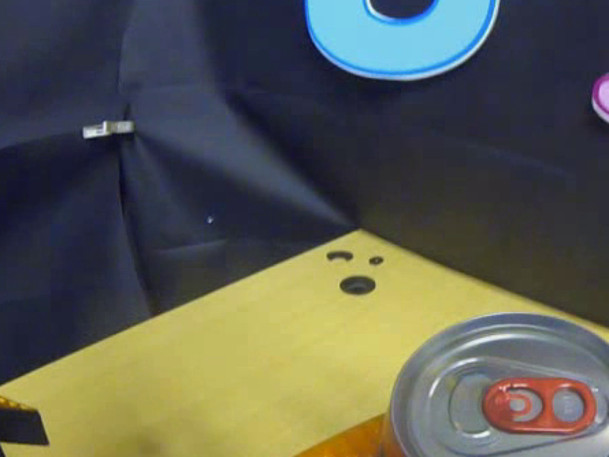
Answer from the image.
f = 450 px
Guess how far the pop can located at (513, 433) is from the lens. Give it in centimetres. Just the number.
Answer: 7.2
depth check: the spot at pixel (349, 454) vs the spot at pixel (578, 74), which is farther
Answer: spot at pixel (578, 74)
Check whether the distance from the camera to the spot at pixel (177, 59) is below 140 centimetres.
Answer: yes
depth from camera for the spot at pixel (337, 116)
Give it in centimetres. Just the number.
Answer: 62.3
Under 5 centimetres from the camera, the spot at pixel (482, 394)?
Answer: no
how far away is the spot at pixel (195, 222) from the camera in this shot
Give it in centimetres. Just the number.
Answer: 94.2
